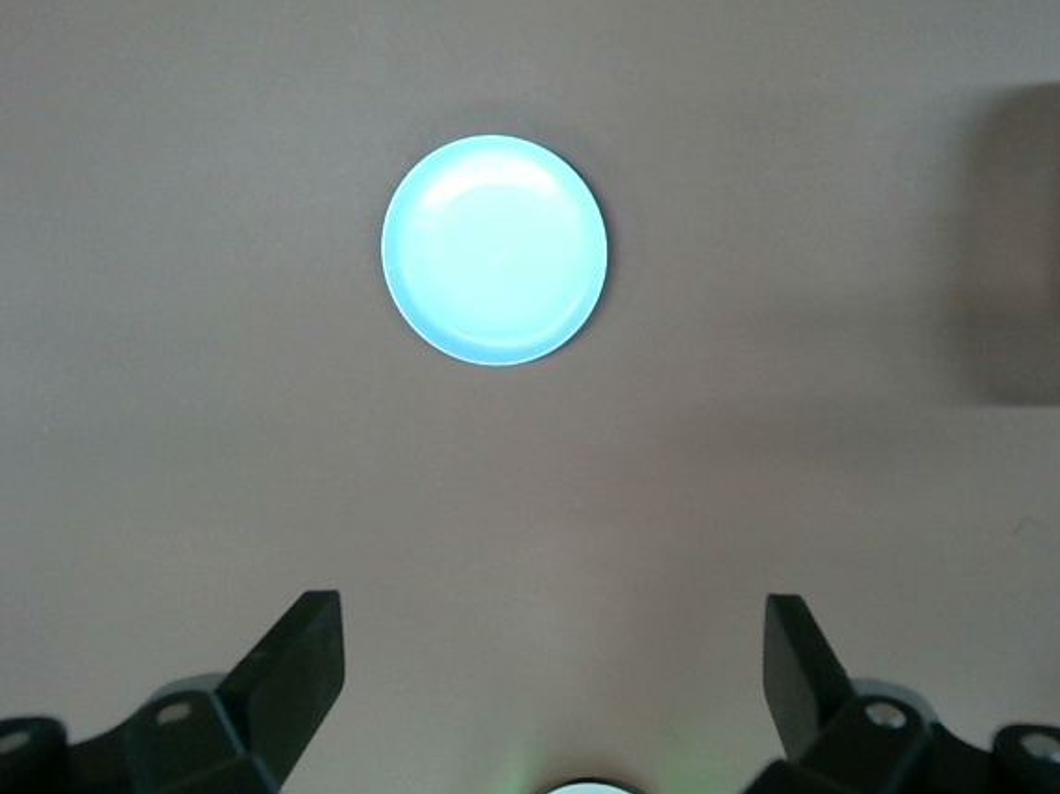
the blue plate seen at <494, 248> est. width (millimetres): 183
the blue plate seen at <494, 248> camera depth (millimetres): 590
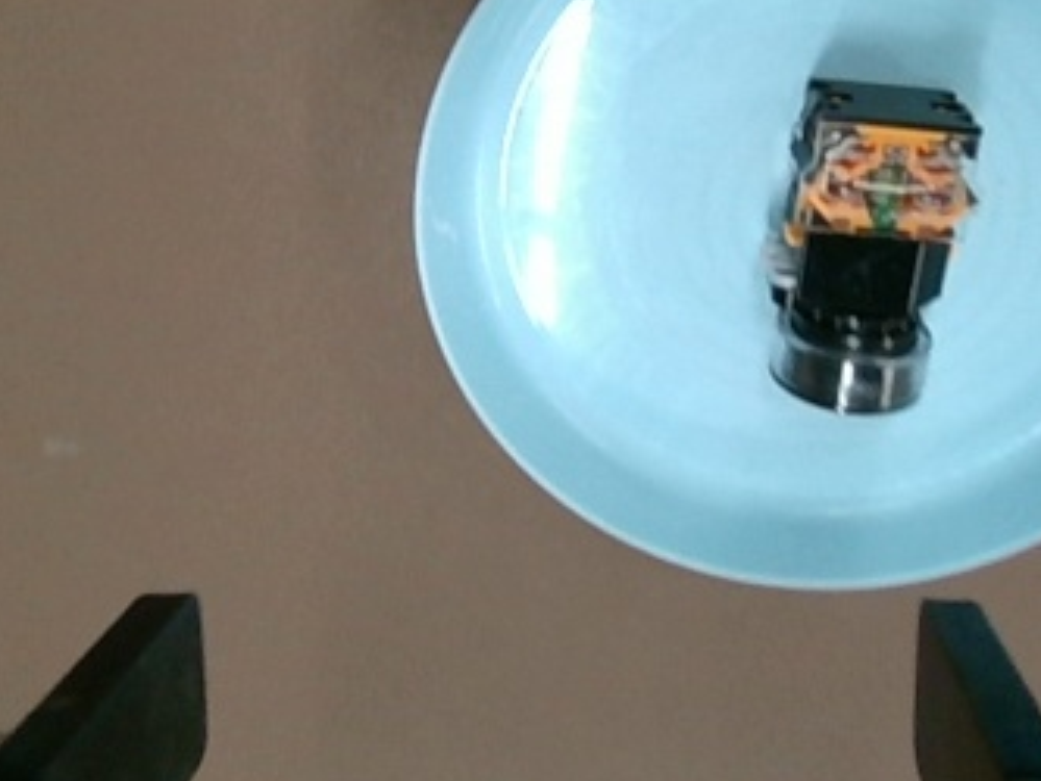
the small component seen at <883, 195> est. width (millimetres): 34
the small component seen at <883, 195> camera depth (millimetres): 241
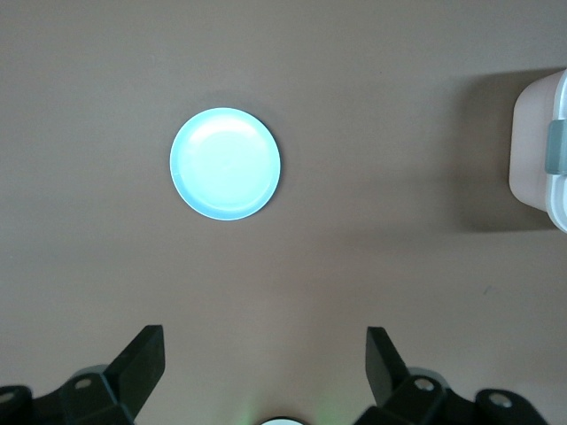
the blue plate seen at <225, 166> camera depth (millimetres): 578
